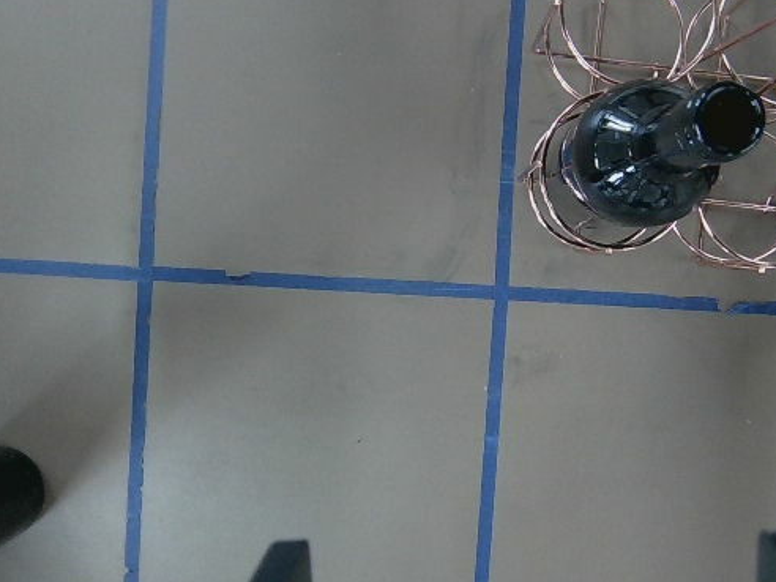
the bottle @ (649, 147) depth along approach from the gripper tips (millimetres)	165
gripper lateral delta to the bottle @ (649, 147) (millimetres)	right by 62
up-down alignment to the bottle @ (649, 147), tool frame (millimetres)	up by 98
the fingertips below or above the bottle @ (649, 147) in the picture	below
